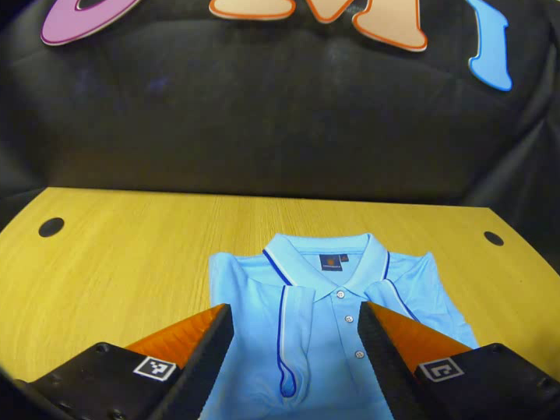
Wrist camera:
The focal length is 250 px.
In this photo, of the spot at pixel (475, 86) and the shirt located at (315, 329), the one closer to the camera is the shirt located at (315, 329).
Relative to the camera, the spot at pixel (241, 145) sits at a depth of 34.7 cm.
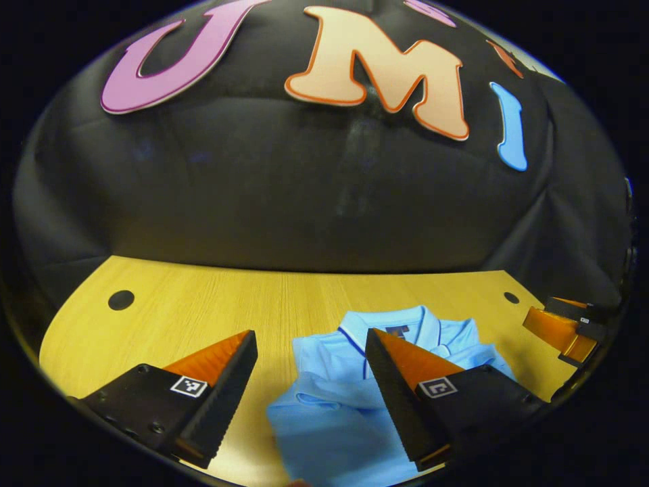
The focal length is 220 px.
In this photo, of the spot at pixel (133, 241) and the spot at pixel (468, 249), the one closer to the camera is the spot at pixel (133, 241).
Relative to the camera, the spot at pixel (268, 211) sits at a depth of 30.3 cm.
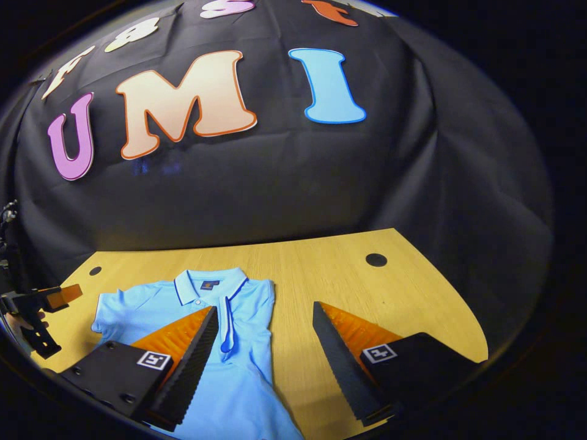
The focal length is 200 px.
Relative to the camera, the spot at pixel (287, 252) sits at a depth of 50.4 cm.
